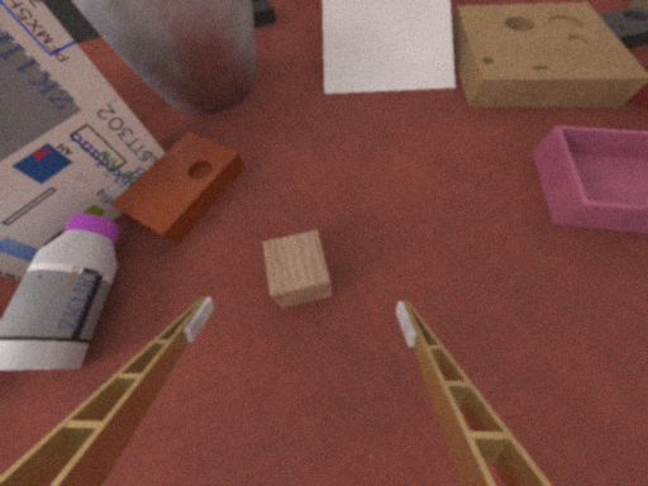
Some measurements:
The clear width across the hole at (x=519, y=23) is 1.3 inches.
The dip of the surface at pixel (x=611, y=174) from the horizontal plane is 0°.
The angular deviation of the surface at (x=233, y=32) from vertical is 10°.
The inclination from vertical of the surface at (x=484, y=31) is 90°.
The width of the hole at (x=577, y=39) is 0.8 inches.
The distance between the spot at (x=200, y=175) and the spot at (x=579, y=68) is 15.1 inches.
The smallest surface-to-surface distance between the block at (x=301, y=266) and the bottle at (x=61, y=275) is 4.7 inches.
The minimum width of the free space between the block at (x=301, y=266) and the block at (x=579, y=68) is 9.3 inches.
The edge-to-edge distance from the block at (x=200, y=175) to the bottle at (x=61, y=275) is 0.4 inches.
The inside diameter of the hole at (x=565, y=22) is 1.4 inches.
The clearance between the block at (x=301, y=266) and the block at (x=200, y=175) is 3.2 inches.
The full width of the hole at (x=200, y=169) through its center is 0.9 inches.
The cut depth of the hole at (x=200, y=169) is 0.3 inches.
